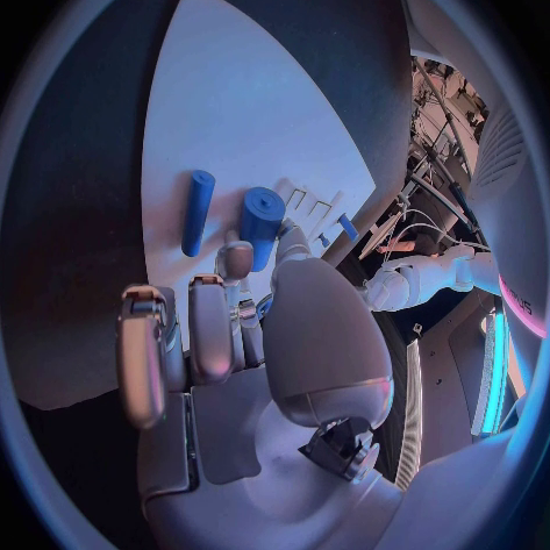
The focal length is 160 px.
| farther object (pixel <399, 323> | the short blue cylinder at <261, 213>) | Pixel <399, 323>. |
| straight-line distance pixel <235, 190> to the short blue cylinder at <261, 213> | 25 millimetres. |
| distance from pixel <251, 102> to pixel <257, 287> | 232 millimetres. |
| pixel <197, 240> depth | 98 millimetres. |
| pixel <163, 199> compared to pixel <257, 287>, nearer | Pixel <163, 199>. |
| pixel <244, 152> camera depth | 92 millimetres. |
